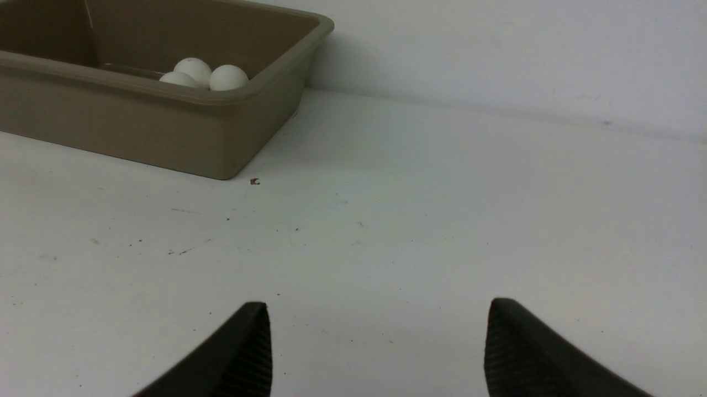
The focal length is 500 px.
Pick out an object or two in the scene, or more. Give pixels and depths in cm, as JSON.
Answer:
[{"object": "bin", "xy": [165, 133], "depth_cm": 39.4}, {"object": "balls", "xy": [227, 77], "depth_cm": 51.4}]

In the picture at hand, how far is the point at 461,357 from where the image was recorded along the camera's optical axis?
297 millimetres

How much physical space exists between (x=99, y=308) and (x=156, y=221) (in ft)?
0.282

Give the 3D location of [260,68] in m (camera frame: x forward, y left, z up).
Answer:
(0.555, 0.114, 0.154)

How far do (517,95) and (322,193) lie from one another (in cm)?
28.0

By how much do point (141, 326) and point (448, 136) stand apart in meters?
0.346

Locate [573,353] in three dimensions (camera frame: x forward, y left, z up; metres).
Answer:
(0.089, -0.037, -0.026)

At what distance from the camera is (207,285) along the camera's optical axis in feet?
1.074

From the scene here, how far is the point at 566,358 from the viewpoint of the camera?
8.7 centimetres

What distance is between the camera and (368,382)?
279 mm

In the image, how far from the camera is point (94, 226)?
366 mm

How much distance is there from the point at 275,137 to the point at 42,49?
0.259 metres

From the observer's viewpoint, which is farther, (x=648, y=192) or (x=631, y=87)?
(x=631, y=87)

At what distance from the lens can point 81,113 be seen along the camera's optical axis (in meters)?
0.402

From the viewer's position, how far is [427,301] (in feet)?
1.088

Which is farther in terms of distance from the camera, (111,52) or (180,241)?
(111,52)

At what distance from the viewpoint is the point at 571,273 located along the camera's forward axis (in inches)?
14.35

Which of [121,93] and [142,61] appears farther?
[142,61]
